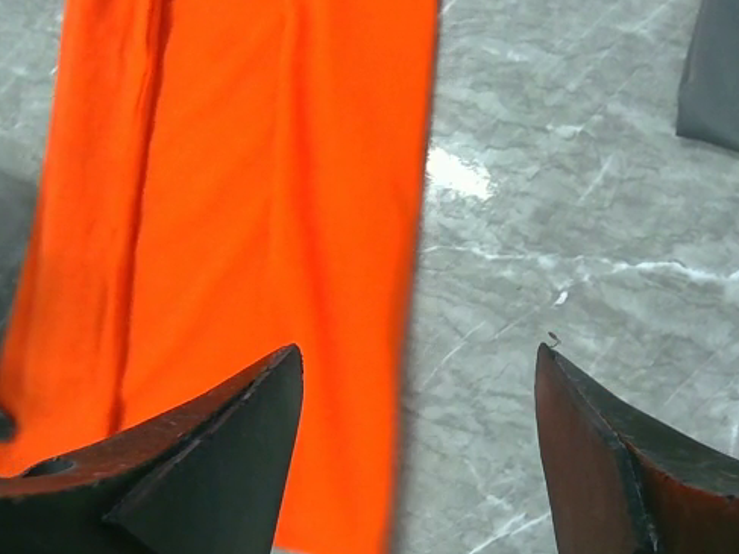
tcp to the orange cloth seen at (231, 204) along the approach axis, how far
17.1 centimetres.
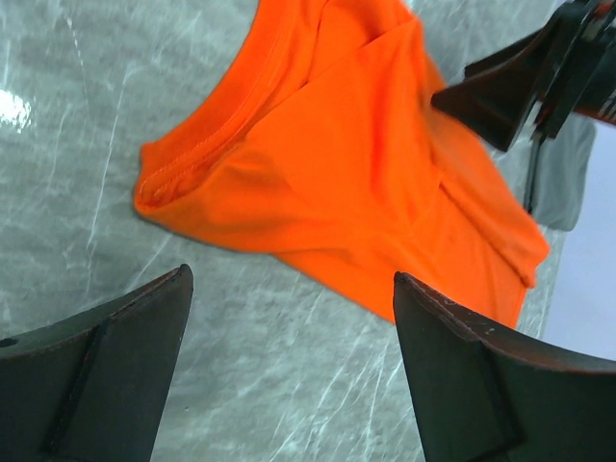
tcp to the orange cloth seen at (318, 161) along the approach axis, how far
13.0 centimetres.
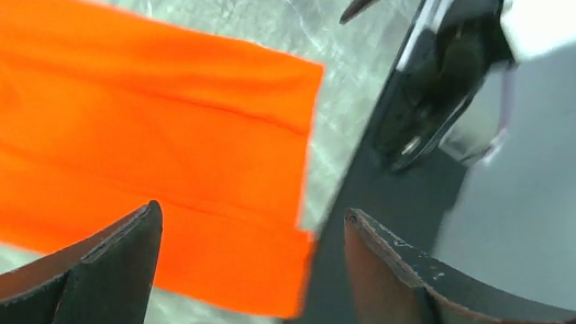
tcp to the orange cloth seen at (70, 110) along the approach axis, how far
19.7 centimetres.
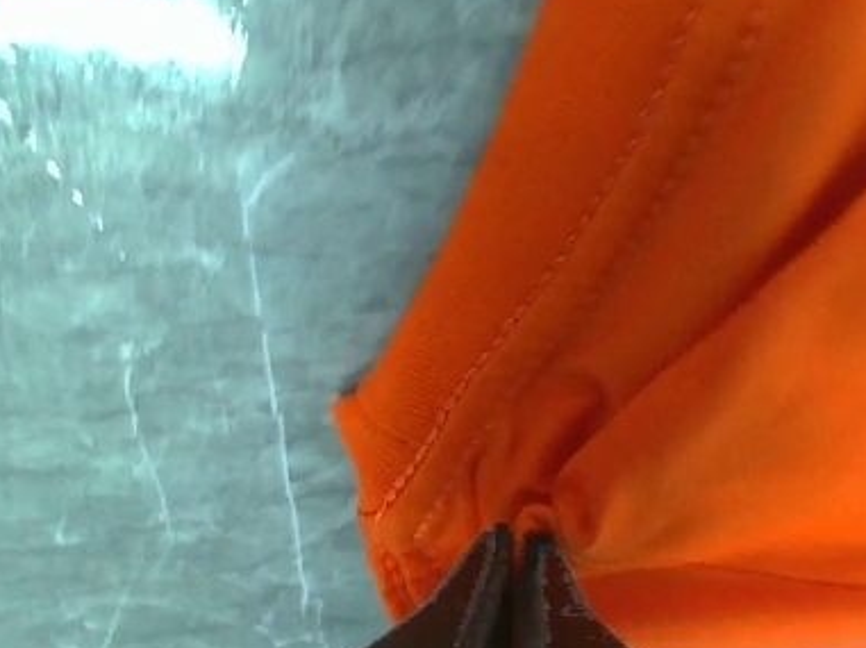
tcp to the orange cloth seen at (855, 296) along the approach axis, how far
2.7 centimetres.
